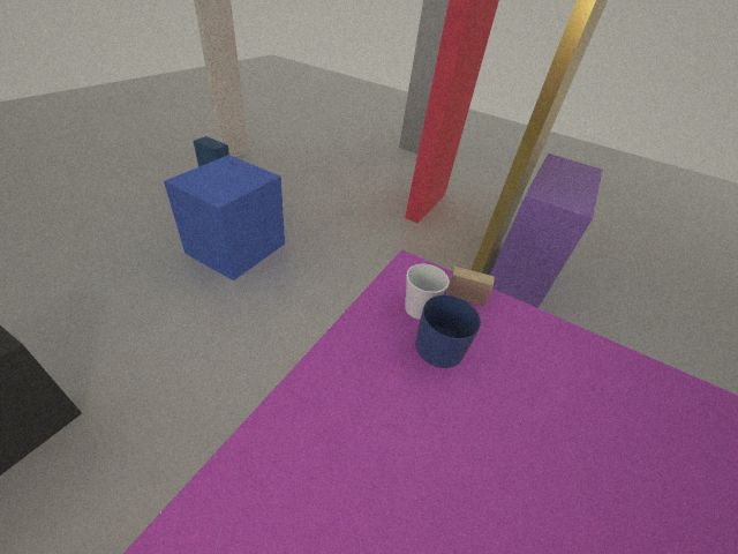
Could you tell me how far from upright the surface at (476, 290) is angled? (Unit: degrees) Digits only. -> 0
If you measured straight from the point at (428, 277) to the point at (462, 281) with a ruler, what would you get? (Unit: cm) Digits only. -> 8
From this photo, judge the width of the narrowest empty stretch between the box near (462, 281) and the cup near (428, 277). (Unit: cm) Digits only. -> 4
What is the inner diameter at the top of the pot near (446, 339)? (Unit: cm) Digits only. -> 10
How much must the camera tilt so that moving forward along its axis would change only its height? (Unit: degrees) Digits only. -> 48
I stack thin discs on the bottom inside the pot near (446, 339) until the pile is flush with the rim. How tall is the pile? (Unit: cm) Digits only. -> 9
